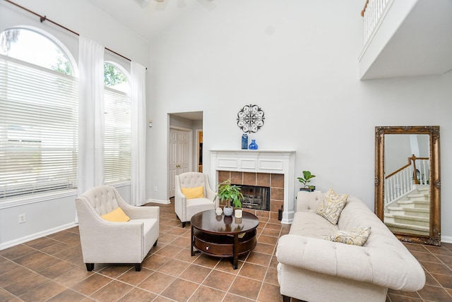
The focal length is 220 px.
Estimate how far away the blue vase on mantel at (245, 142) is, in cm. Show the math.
Edges: (244, 133), (244, 149)
Physical size: about 33.2 cm
Size in the image = 149 - 133 = 16 px
Distance = focal length * physical size / size in the image = 220 * 33.2 / 16 = 456.5 cm
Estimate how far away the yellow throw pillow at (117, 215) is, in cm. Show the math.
Edges: (101, 217), (129, 217)
Physical size: about 34.9 cm
Size in the image = 129 - 101 = 28 px
Distance = focal length * physical size / size in the image = 220 * 34.9 / 28 = 274.2 cm
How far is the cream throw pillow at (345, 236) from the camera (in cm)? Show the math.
Edges: (325, 238), (370, 233)
Physical size: about 37.5 cm
Size in the image = sqrt((370 - 325)^2 + (238 - 233)^2) = 45 px
Distance = focal length * physical size / size in the image = 220 * 37.5 / 45 = 183.3 cm
